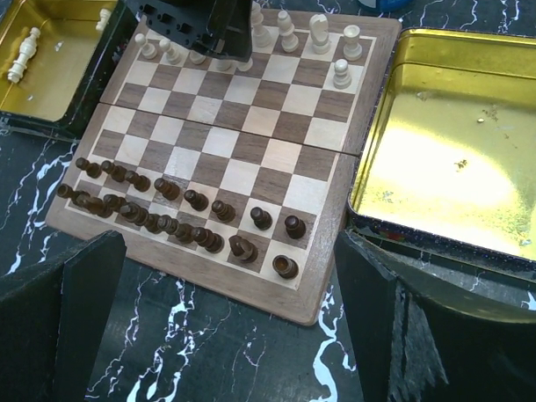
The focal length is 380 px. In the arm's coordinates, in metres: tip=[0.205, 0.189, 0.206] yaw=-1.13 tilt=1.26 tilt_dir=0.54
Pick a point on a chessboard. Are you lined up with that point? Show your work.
Chessboard: at (247, 135)
Going straight down, the gripper lands at: (299, 290)
Offset right in the picture: about -0.040 m
Offset up in the picture: about 0.142 m
Picture right, in the arm's axes = (cos(yaw), sin(yaw)) = (cos(-1.13), sin(-1.13)) = (0.427, -0.904)
Picture up, in the arm's axes = (-sin(yaw), cos(yaw)) = (0.904, 0.427)
Move = offset right * picture right + offset up * picture up = -0.040 * (0.427, -0.904) + 0.142 * (0.904, 0.427) = (0.111, 0.097) m
Goal = tip + move = (0.205, 0.189) + (0.111, 0.097) = (0.316, 0.286) m
Distance to move = sqrt(0.111^2 + 0.097^2) = 0.147 m
Lined up (within 0.02 m)? 0.147 >= 0.02, so no
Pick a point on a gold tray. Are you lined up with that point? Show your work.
Gold tray: at (488, 172)
Going straight down, the gripper lands at: (299, 290)
Offset right in the picture: about 0.155 m
Offset up in the picture: about 0.088 m
Picture right, in the arm's axes = (cos(yaw), sin(yaw)) = (cos(-1.13), sin(-1.13)) = (0.427, -0.904)
Picture up, in the arm's axes = (-sin(yaw), cos(yaw)) = (0.904, 0.427)
Move = offset right * picture right + offset up * picture up = 0.155 * (0.427, -0.904) + 0.088 * (0.904, 0.427) = (0.146, -0.103) m
Goal = tip + move = (0.205, 0.189) + (0.146, -0.103) = (0.351, 0.086) m
Distance to move = sqrt(0.146^2 + (-0.103)^2) = 0.179 m
Lined up (within 0.02 m)? 0.179 >= 0.02, so no
